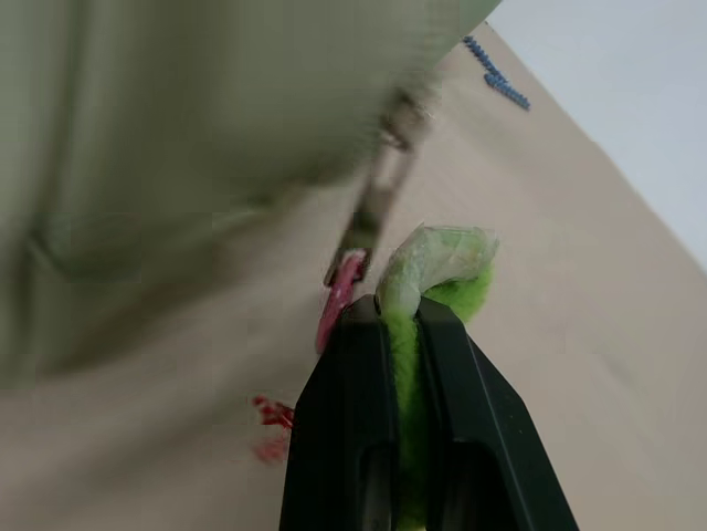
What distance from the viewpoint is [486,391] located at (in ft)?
0.211

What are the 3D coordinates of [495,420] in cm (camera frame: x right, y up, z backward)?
(2.1, -2.2, -6.1)

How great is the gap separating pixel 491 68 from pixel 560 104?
0.493ft

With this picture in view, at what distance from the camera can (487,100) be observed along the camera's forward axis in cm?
39.8

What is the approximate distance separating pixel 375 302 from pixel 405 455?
2.8cm

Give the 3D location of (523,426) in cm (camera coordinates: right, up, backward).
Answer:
(2.5, -2.3, -6.1)

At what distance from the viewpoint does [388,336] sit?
0.234 feet

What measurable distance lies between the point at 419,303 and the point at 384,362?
17 millimetres

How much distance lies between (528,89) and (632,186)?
6.95 inches

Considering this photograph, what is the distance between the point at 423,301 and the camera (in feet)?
0.269

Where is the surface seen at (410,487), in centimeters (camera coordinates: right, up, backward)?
(0.9, -3.2, -6.3)

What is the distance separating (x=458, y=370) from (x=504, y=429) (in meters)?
0.010

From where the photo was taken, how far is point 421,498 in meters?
0.064

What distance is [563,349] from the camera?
238 mm

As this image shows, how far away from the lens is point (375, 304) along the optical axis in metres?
0.080

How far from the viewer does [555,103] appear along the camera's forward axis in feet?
1.744

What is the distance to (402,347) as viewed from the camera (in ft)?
0.231
